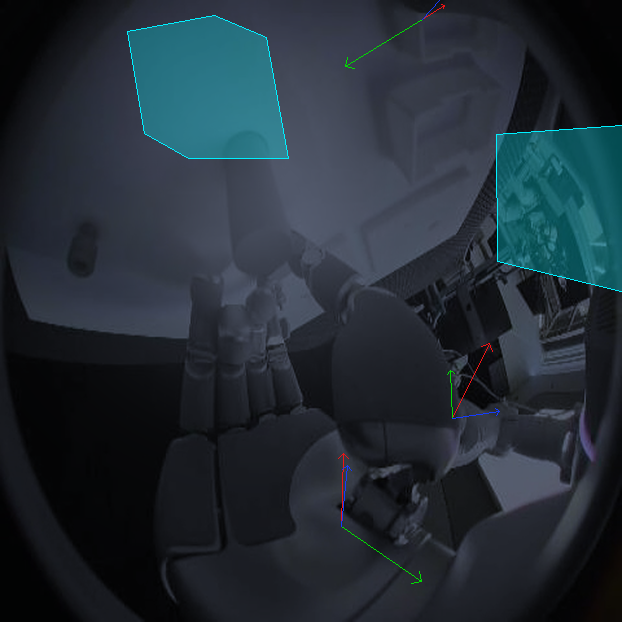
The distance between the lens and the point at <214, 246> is 9.7 cm.
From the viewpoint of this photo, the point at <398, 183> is 10.5 cm away.
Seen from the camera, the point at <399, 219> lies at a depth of 13.4 cm.
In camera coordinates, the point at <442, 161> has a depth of 7.3 cm.
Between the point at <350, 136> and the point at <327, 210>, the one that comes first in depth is the point at <350, 136>.
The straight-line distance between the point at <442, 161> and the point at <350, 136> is 6.2 cm.
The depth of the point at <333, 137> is 6.7 cm.
